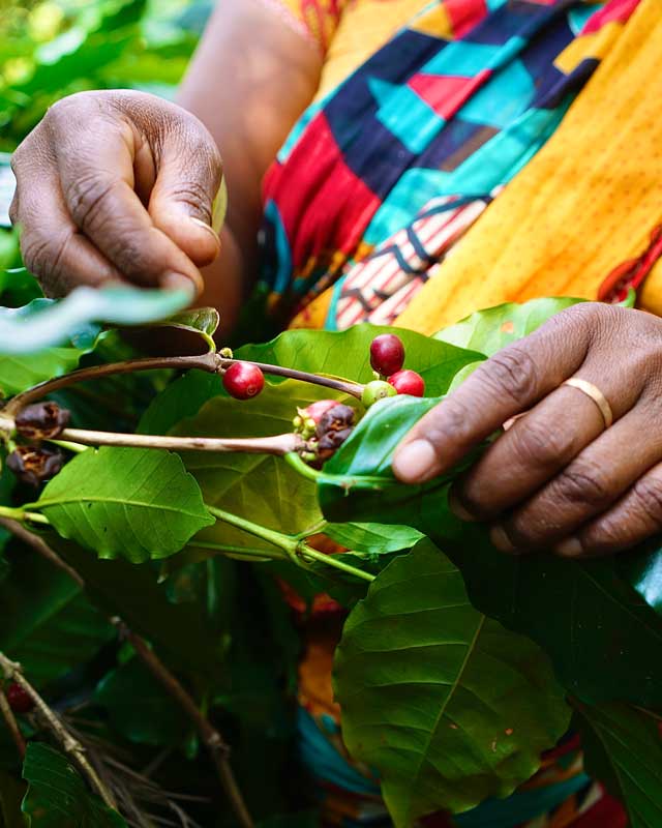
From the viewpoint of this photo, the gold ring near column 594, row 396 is 38.4 cm away.
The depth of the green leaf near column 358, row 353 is 46.4 cm.
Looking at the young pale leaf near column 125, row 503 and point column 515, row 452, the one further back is the young pale leaf near column 125, row 503.
